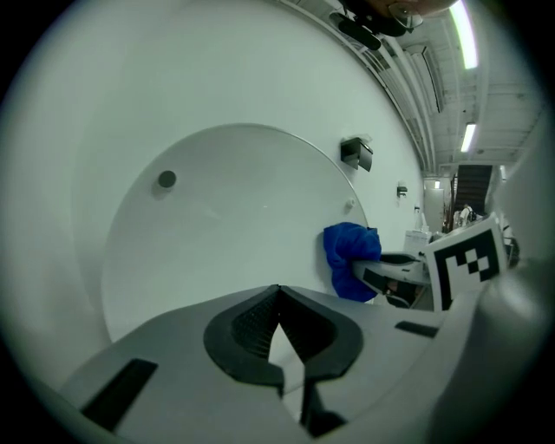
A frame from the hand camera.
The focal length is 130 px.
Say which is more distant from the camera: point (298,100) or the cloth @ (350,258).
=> I think point (298,100).
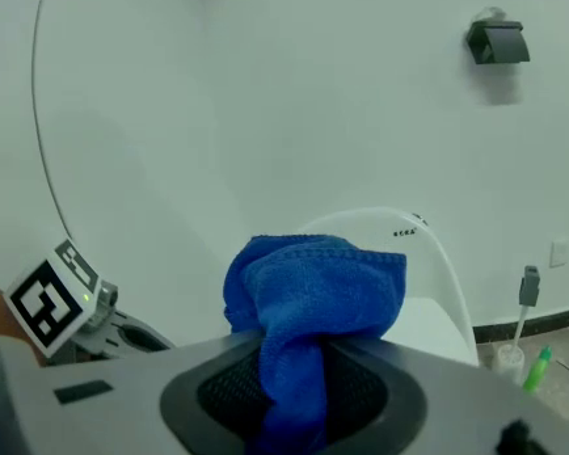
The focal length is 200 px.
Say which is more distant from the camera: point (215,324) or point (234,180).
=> I think point (234,180).
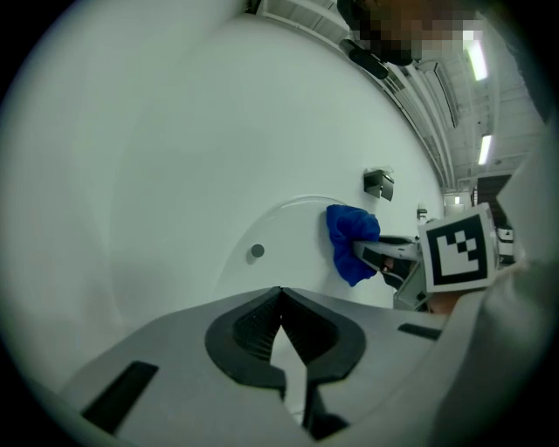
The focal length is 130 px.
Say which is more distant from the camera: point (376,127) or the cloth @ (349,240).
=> I think point (376,127).
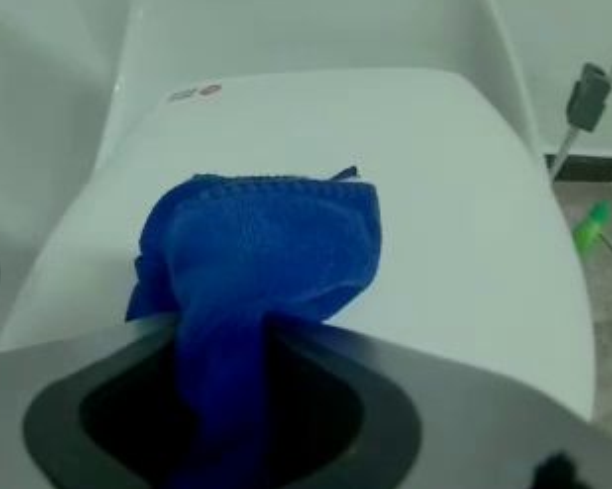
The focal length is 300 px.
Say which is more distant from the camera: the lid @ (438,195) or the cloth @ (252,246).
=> I think the lid.
